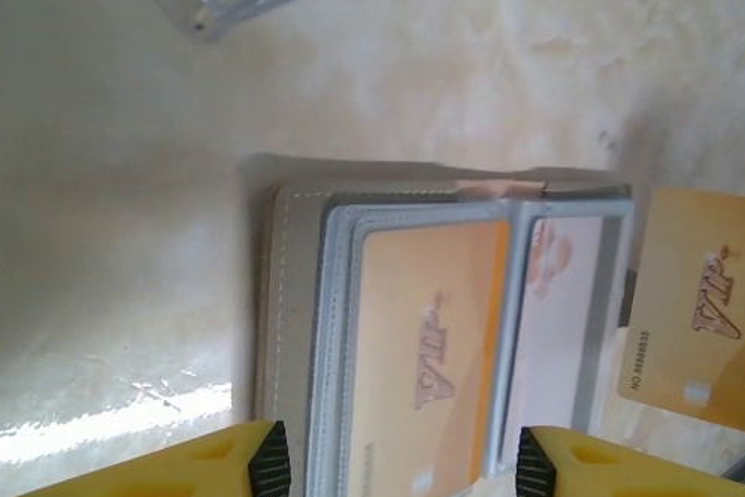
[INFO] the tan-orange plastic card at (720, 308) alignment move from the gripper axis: right by 11 centimeters, down by 4 centimeters
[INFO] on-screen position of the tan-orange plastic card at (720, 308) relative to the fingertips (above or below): above
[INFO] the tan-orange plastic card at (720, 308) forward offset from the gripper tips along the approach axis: 11 centimeters
